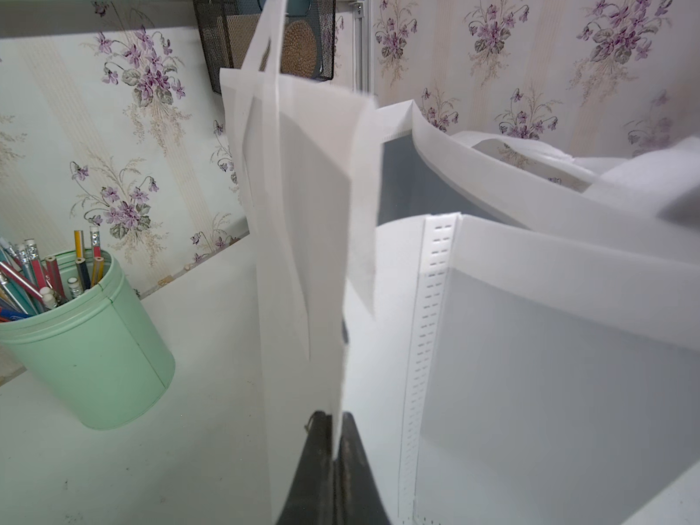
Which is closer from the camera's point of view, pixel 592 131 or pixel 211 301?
pixel 211 301

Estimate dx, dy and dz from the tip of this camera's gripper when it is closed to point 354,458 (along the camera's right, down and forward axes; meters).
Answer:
(0.005, -0.005, -0.023)

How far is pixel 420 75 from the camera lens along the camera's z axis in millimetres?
764

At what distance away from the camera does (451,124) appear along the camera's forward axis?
781mm

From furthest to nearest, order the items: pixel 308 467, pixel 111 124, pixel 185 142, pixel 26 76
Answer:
pixel 185 142 > pixel 111 124 > pixel 26 76 > pixel 308 467

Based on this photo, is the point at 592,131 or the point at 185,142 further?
the point at 592,131

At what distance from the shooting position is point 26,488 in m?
0.27

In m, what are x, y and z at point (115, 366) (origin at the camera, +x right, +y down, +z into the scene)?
(-0.234, 0.097, 0.283)

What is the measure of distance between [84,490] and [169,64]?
0.53 meters

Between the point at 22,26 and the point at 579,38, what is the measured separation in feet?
2.88

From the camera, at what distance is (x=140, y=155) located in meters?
0.46

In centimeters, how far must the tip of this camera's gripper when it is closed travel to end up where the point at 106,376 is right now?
30.5

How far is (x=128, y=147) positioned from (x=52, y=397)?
0.34 meters

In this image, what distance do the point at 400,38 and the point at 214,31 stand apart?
0.51 meters

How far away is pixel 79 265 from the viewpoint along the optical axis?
0.25 meters

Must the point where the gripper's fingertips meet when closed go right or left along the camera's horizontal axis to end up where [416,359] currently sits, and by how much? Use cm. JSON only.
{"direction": "right", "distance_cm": 3.6}

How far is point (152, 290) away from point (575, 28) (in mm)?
922

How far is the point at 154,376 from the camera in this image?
324 mm

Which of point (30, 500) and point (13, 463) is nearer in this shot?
point (30, 500)

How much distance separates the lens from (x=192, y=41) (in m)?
0.47

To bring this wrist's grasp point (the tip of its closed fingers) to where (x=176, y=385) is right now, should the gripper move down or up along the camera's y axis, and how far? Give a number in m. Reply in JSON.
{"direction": "down", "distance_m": 0.091}

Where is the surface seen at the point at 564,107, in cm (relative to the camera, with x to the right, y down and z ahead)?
(45.4, -30.9, 64.4)

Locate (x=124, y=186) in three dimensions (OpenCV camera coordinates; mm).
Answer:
(-359, -113, 449)

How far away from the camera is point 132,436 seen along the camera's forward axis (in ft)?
1.00

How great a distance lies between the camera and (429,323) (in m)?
0.14

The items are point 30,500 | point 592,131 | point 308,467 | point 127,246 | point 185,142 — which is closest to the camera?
point 308,467

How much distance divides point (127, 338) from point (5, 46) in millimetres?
352
